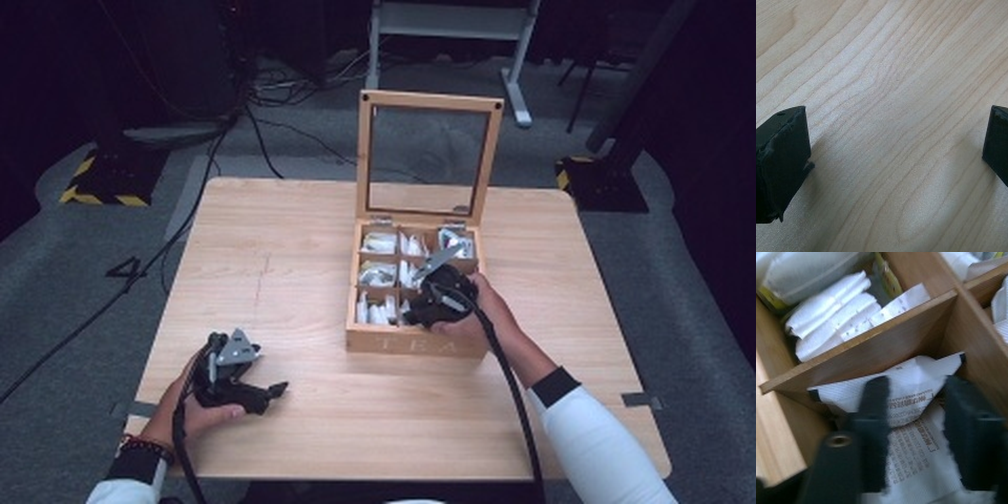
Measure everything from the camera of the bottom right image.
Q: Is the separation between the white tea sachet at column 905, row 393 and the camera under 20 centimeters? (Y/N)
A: Y
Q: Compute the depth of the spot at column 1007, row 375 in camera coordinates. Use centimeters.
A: Depth: 8.2 centimeters.
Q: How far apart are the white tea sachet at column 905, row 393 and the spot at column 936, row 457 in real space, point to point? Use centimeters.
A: Looks like 2.9 centimeters.
